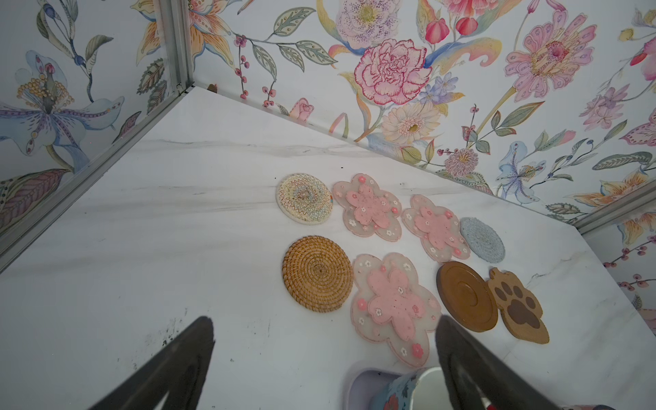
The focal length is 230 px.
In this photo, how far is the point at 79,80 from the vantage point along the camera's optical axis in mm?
326

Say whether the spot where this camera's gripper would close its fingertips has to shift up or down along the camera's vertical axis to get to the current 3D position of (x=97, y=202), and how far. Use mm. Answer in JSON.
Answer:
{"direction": "up", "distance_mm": 47}

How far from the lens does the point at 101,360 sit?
216mm

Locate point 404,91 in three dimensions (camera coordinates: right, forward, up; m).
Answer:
(0.183, 0.526, 0.231)

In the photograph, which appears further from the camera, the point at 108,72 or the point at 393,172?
the point at 393,172

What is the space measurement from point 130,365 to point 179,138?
31.5cm

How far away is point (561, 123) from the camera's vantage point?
1.787ft

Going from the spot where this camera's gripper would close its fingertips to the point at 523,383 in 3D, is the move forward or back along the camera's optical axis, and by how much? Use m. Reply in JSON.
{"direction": "back", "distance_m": 0.032}

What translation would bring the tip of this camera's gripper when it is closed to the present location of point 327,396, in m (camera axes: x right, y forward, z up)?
(0.004, 0.161, -0.153)

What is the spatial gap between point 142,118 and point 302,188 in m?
0.357

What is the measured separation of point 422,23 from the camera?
0.441 metres

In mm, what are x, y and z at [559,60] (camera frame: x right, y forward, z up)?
(469, 459, 258)

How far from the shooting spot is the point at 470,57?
47.2 cm

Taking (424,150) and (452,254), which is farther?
(424,150)

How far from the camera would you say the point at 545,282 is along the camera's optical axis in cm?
49.4

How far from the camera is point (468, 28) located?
439 mm

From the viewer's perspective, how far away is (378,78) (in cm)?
51.3

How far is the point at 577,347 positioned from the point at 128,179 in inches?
31.16

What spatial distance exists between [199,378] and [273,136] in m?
0.448

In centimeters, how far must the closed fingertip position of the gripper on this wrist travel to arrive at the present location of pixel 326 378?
22.1

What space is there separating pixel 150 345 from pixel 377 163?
49.1cm

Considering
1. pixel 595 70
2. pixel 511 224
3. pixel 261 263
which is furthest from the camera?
pixel 511 224

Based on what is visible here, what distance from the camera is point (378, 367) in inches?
11.39

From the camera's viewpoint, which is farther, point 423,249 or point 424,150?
point 424,150

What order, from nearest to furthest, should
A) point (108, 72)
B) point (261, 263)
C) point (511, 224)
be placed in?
point (261, 263)
point (108, 72)
point (511, 224)

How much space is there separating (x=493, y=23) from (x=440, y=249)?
1.341 feet

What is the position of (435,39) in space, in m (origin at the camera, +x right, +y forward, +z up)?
(0.220, 0.456, 0.296)
